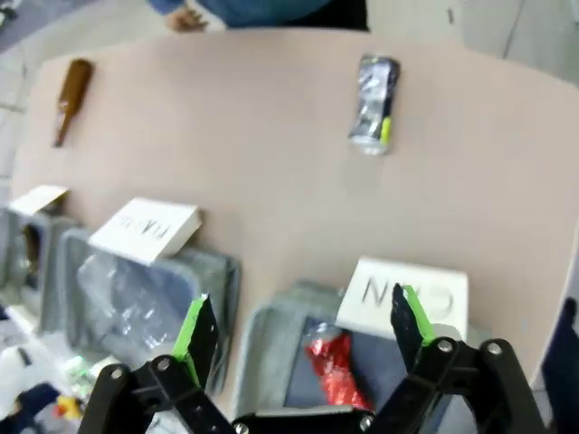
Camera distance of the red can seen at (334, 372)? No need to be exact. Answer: approximately 36 cm
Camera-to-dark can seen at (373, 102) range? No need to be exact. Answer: approximately 35 cm
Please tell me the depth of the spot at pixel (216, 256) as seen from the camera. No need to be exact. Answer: approximately 44 cm
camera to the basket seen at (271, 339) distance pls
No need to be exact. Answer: approximately 39 cm
